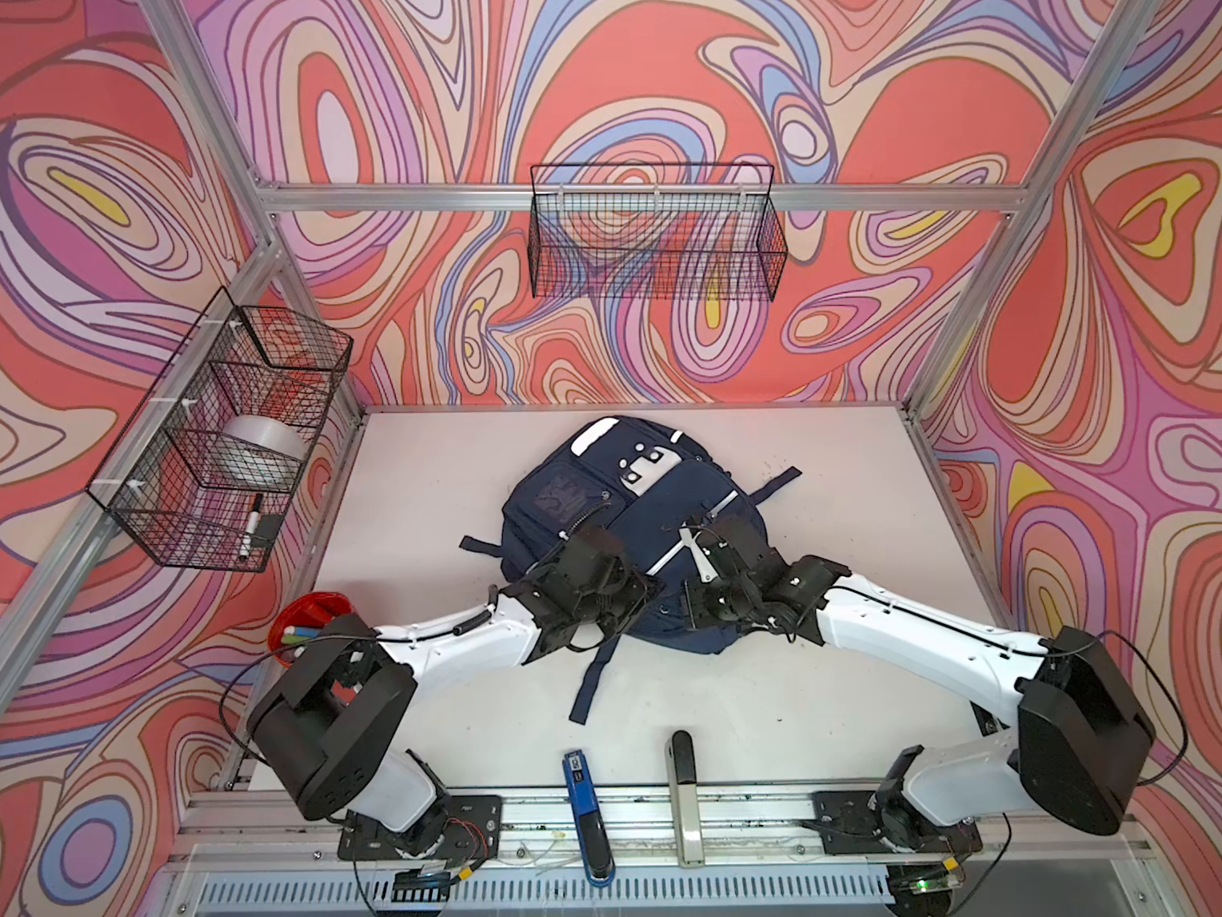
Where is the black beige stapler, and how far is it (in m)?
(680, 746), 0.762 m
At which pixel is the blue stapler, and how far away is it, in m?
(580, 787), 0.740 m
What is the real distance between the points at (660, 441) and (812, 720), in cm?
50.9
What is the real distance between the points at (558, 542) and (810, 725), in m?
0.467
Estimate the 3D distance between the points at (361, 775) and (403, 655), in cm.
9.5
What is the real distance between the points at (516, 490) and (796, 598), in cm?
55.5
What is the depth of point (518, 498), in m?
0.992
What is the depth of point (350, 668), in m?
0.491
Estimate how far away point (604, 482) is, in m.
1.001
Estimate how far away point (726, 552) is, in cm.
64.9
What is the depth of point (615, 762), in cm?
79.7
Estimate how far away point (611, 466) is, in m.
0.999
